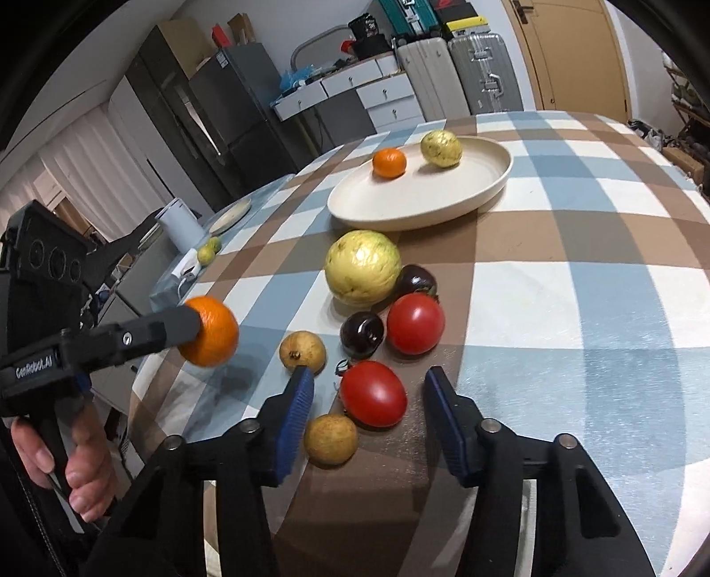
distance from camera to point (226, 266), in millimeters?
~357 mm

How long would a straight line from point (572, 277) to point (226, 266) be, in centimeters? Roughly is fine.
~40 cm

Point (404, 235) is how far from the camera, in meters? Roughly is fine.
~0.23 m

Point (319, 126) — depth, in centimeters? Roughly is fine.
~201 cm

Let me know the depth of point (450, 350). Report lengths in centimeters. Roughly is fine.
~14 cm

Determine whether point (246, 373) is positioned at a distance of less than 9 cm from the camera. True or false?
false

